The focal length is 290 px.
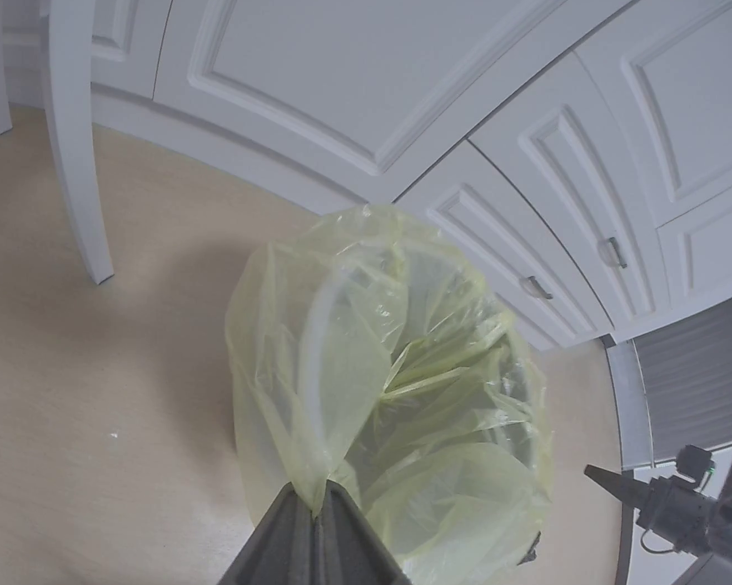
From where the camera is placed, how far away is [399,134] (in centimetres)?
38.1

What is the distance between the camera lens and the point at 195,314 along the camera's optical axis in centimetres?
31.0

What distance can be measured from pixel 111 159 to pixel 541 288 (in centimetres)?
85.0

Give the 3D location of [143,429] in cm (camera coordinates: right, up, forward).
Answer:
(-22.8, -13.7, 21.9)

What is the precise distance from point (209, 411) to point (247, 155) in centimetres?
38.1

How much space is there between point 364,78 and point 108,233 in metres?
0.374

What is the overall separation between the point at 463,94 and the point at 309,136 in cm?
21.1

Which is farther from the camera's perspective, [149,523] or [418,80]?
[418,80]

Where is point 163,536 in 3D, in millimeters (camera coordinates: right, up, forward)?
(-199, -246, 179)

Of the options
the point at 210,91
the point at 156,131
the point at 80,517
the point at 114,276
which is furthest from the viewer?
the point at 156,131

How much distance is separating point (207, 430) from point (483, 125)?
1.667ft

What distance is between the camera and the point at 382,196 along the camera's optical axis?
1.560ft

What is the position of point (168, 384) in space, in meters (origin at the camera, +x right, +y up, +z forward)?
(-0.215, -0.097, 0.257)

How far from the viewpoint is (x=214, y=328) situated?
31.7cm

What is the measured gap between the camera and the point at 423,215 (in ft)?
1.641

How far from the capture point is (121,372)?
0.229 metres

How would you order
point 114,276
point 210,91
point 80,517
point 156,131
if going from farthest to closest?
point 156,131 > point 210,91 > point 114,276 > point 80,517

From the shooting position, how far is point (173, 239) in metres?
0.332

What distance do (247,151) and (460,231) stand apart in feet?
1.260

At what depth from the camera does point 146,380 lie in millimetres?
243

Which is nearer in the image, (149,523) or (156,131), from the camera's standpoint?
(149,523)

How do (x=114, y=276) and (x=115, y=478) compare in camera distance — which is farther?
(x=114, y=276)

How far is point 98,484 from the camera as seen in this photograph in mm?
164
